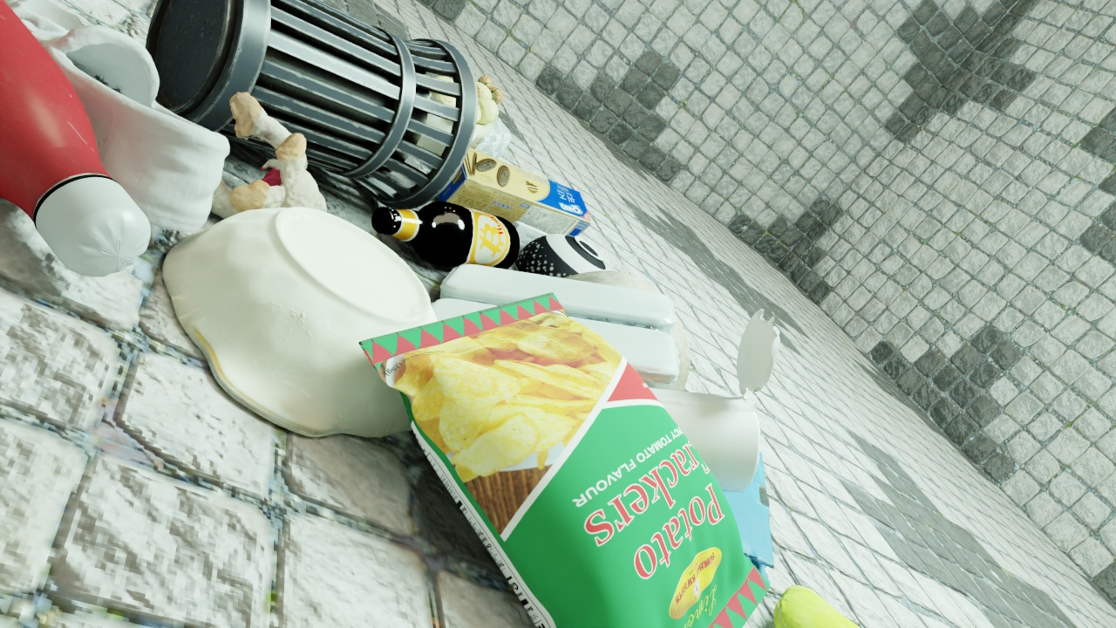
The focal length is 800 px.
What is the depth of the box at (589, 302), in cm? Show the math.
Edges: (446, 275), (688, 352)
True size ≈ 21.2 cm
Size in pixels = √((688 − 446)² + (352 − 275)²) = 254 px
Distance from the camera = focal length × true size / size in pixels = 800 × 21.2 / 254 = 66.8 cm
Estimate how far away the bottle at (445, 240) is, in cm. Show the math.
Edges: (371, 217), (518, 255)
True size ≈ 14.2 cm
Size in pixels = √((518 − 371)² + (255 − 217)²) = 152 px
Distance from the camera = focal length × true size / size in pixels = 800 × 14.2 / 152 = 74.7 cm
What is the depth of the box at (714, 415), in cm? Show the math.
Edges: (669, 413), (778, 330)
True size ≈ 10.7 cm
Size in pixels = √((778 − 669)² + (413 − 330)²) = 137 px
Distance from the camera = focal length × true size / size in pixels = 800 × 10.7 / 137 = 62.5 cm
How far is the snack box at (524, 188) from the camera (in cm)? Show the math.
Edges: (454, 178), (590, 219)
True size ≈ 17.4 cm
Size in pixels = √((590 − 454)² + (219 − 178)²) = 142 px
Distance from the camera = focal length × true size / size in pixels = 800 × 17.4 / 142 = 98.0 cm
